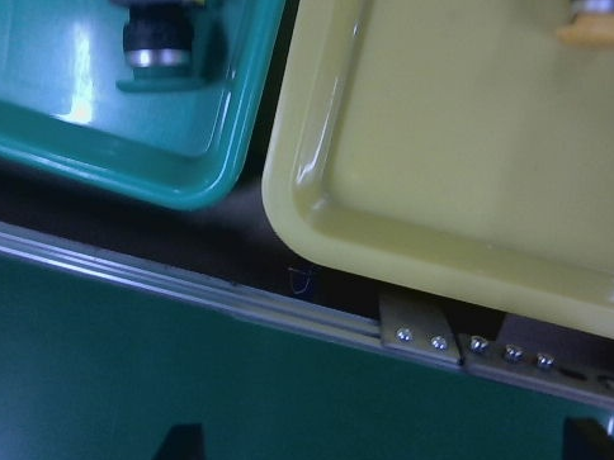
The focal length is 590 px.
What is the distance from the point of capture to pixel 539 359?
0.796ft

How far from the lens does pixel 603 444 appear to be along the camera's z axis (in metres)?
0.126

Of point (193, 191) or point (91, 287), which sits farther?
point (193, 191)

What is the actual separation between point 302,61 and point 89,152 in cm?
11.2

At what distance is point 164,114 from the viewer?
29.1 centimetres

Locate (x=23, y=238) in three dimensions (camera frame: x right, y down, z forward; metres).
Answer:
(-0.120, 0.004, 0.257)

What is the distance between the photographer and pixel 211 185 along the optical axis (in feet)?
0.898

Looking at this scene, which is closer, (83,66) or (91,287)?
(91,287)

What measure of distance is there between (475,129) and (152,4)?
0.507ft

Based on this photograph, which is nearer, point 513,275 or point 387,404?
point 387,404

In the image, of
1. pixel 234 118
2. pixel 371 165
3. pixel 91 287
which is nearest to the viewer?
pixel 91 287

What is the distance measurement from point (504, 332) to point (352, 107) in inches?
5.55

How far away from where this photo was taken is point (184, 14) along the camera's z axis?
263 millimetres

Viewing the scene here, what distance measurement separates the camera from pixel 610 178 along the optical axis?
275 millimetres

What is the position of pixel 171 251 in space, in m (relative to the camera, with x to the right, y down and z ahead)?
(-0.070, 0.011, 0.311)

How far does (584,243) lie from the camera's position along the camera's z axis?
28.5 cm

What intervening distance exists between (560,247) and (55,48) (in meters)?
0.264

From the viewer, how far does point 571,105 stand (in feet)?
0.880

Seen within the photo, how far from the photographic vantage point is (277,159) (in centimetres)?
26.2

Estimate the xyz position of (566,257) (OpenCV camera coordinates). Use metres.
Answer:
(0.129, 0.014, 0.288)

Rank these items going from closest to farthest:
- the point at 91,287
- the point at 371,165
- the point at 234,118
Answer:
the point at 91,287 < the point at 234,118 < the point at 371,165

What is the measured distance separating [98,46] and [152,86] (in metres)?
0.046

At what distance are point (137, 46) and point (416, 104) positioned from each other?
0.127 metres
